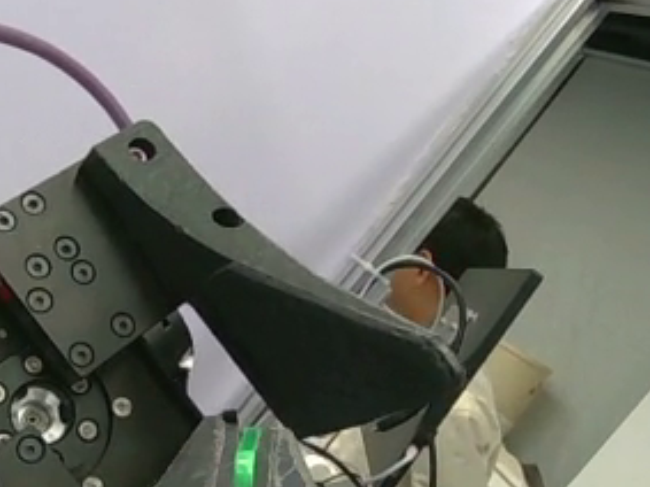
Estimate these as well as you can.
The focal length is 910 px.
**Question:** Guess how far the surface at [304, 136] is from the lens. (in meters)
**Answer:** 0.778 meters.

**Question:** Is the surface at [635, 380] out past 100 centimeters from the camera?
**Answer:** Yes

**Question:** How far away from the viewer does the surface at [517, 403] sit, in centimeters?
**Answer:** About 307.3 centimeters from the camera.

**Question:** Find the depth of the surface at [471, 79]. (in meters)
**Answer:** Looks like 0.827 meters.

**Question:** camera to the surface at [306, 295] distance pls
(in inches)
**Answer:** 8.4 inches.

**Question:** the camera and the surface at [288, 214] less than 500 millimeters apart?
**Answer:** No

